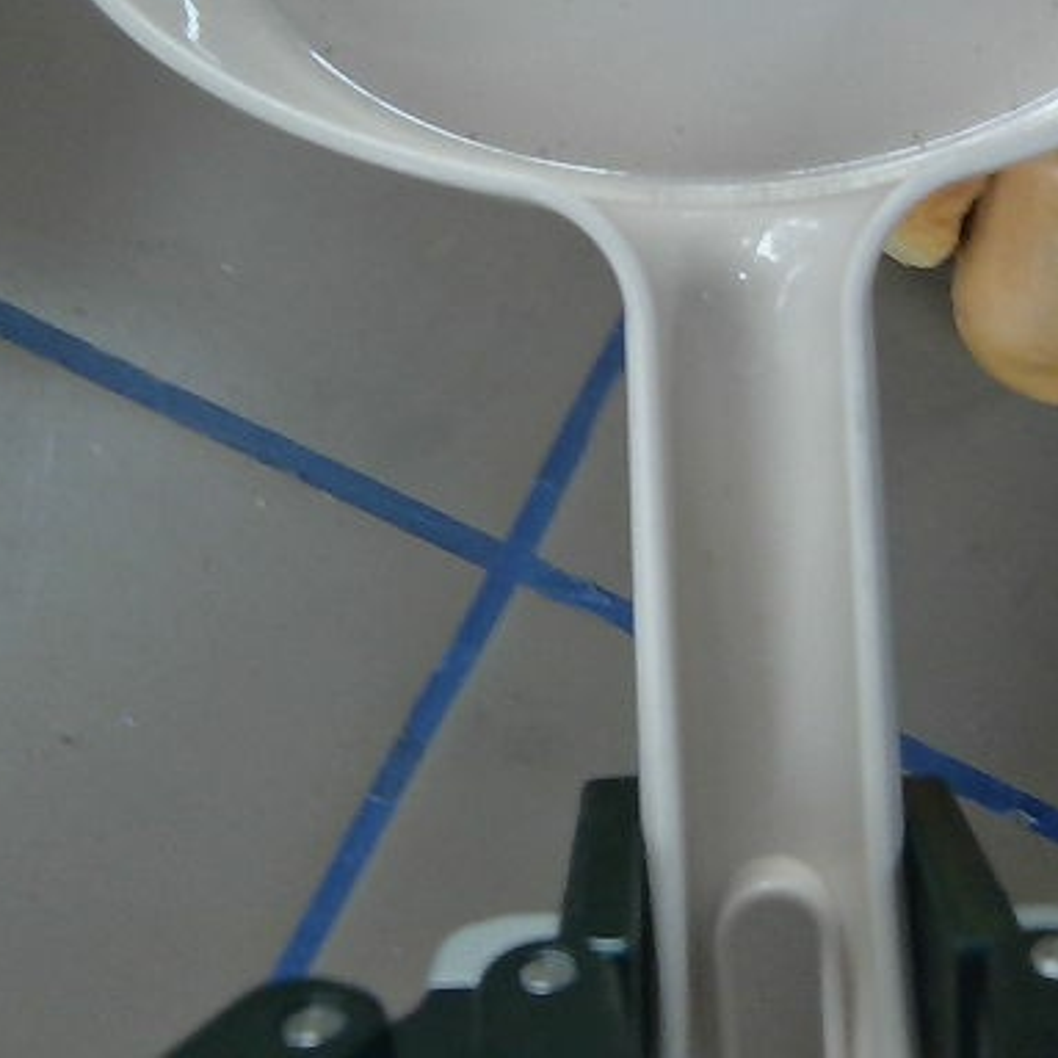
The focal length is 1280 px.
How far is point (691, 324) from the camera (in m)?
0.16
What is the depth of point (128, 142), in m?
0.38
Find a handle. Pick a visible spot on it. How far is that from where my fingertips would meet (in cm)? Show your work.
Where the fingertips would meet: at (763, 857), depth: about 16.0 cm
Handle: at (769, 774), depth: about 14.7 cm
Ahead = object depth - fingertip depth = 14.7 - 16.0 = -1.3 cm
Right of the fingertips: about 0.0 cm
Down from the fingertips: about -1.4 cm
Total distance = sqrt(ahead^2 + right^2 + down^2) = sqrt((-1.3)^2 + 0.0^2 + (-1.4)^2) = 1.9 cm
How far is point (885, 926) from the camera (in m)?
0.14
